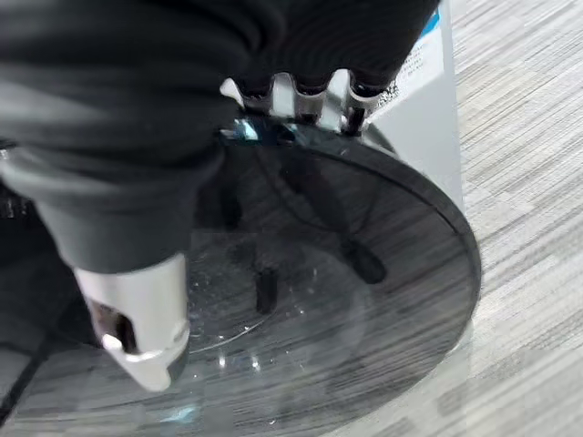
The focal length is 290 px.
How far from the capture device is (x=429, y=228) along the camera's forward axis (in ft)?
0.521

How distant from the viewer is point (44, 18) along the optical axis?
3.6cm

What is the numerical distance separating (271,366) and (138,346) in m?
0.202

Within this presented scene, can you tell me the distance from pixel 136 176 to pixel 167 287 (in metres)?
0.029

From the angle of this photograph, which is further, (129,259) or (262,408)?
(262,408)

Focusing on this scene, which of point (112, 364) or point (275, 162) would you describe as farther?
point (112, 364)

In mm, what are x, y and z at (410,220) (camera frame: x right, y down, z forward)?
(70, -6, 153)

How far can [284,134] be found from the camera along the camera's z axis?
0.120m

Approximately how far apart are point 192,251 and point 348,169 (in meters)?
0.093

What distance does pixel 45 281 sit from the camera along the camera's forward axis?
0.147 m

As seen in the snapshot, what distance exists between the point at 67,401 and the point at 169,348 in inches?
7.56

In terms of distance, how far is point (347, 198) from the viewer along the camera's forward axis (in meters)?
0.139

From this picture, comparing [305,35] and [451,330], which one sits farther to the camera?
[451,330]

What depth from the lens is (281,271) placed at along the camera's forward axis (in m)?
0.183

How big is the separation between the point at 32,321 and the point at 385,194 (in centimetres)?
20.3

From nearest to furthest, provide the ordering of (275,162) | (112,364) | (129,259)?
(129,259) < (275,162) < (112,364)

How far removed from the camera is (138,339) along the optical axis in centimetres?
7.4

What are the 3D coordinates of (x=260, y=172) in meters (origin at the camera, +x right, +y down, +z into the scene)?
(-0.007, -0.026, 0.126)

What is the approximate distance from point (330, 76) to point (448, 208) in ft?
0.344

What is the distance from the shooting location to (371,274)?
0.597ft

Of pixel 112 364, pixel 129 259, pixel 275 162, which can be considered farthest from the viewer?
pixel 112 364

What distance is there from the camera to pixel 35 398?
0.195 metres

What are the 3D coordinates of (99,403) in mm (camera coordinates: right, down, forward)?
(-133, 129, 216)
